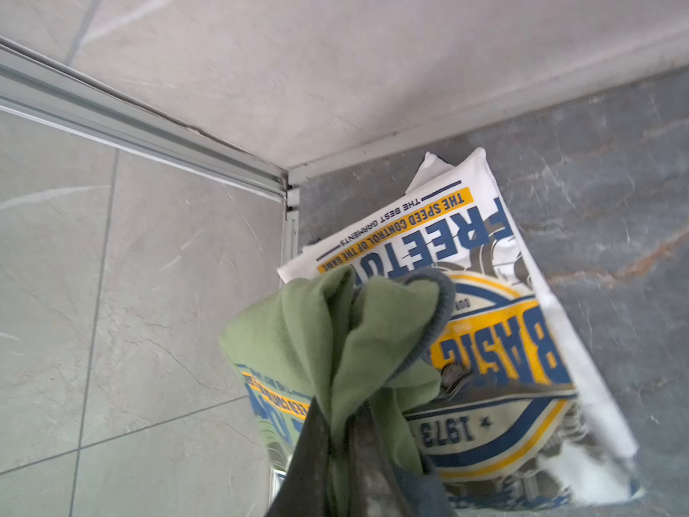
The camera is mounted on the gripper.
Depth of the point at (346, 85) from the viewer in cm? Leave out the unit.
24.6

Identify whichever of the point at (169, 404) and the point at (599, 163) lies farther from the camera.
point at (169, 404)

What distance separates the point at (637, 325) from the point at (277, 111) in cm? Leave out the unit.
31.7

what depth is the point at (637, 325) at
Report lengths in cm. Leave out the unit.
17.6

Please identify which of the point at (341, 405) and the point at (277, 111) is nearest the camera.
point at (341, 405)

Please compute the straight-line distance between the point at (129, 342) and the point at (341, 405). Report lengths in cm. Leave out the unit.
31.2

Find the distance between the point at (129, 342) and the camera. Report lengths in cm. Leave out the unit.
29.6

